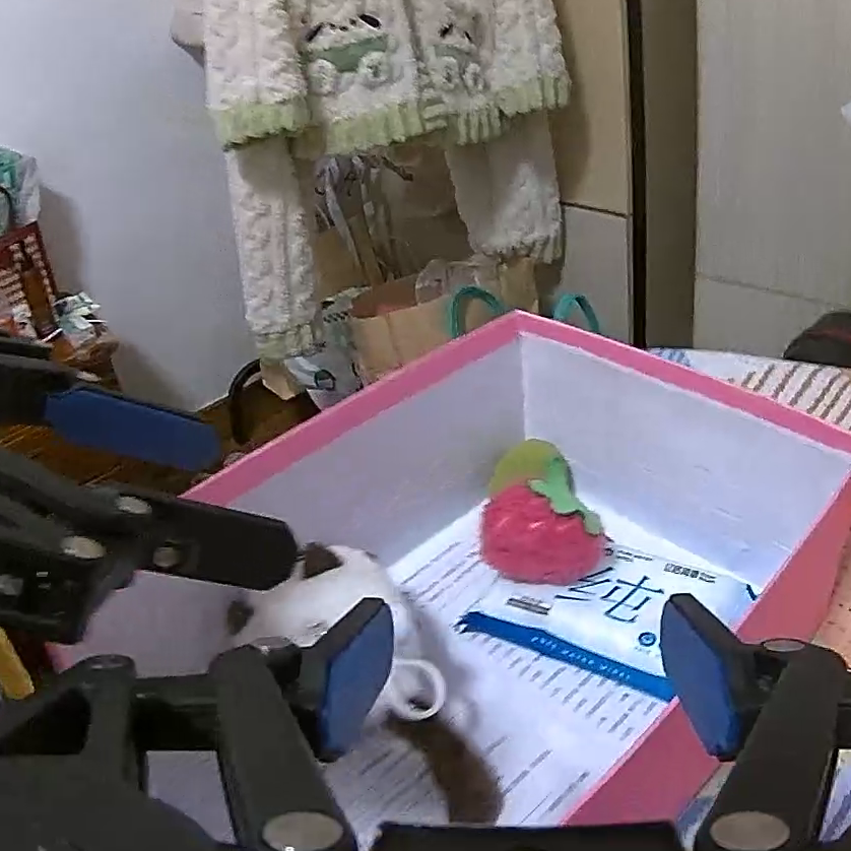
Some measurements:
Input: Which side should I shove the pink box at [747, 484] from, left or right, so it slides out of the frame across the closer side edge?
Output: Left
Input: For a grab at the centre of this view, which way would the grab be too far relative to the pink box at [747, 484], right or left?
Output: Left
